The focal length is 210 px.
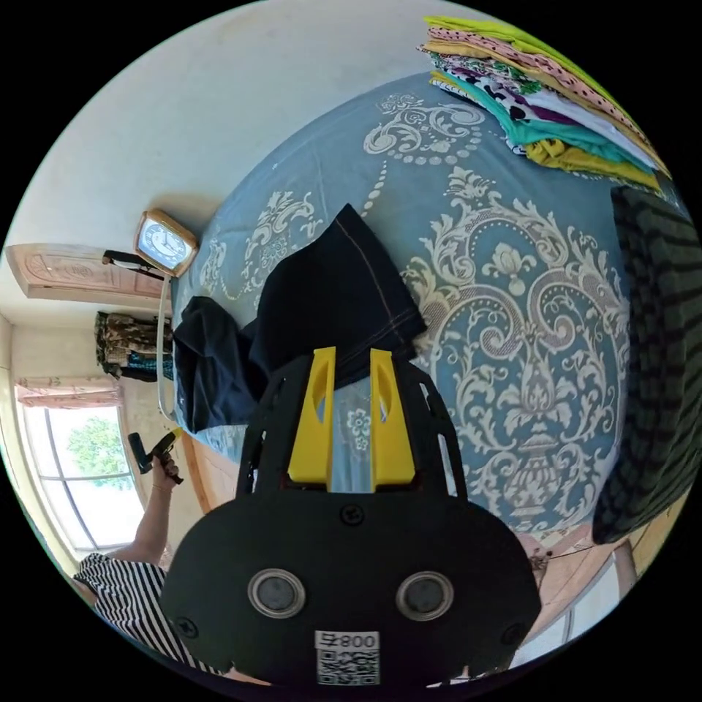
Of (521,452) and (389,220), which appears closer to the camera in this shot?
(521,452)

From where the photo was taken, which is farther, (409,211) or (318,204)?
(318,204)

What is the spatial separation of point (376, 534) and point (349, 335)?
0.792ft

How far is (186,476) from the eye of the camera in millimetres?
2324

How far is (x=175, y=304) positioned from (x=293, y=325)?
1.16 meters

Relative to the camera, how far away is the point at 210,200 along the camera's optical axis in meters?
0.62

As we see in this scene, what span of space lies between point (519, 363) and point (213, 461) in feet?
9.42

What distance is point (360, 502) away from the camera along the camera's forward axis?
0.156ft

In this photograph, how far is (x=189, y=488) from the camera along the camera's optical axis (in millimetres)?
2295

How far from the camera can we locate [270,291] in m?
0.31

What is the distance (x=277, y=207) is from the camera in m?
0.41

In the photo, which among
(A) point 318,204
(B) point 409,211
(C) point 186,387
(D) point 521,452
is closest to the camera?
(D) point 521,452

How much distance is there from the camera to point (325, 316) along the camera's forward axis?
0.29m

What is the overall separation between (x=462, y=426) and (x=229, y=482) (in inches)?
98.00

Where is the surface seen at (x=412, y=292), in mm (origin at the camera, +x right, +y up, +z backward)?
(76, 80, -240)

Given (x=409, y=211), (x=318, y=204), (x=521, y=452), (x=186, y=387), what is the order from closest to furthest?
(x=521, y=452) < (x=409, y=211) < (x=318, y=204) < (x=186, y=387)

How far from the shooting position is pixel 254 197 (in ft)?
1.58

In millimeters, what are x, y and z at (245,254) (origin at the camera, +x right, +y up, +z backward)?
(-290, 280, -479)

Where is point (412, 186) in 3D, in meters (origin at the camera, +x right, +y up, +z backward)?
(0.091, 0.254, -0.235)

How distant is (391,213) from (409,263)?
93mm

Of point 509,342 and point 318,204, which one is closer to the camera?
point 509,342

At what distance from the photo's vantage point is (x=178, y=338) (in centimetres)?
50.2

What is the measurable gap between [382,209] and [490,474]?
38.2 centimetres
